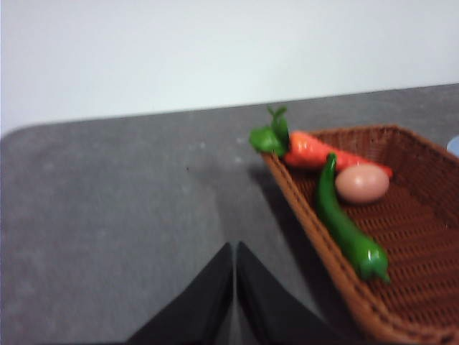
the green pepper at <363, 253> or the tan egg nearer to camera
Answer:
green pepper
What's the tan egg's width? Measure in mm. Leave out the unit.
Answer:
56
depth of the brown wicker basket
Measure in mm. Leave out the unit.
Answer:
341
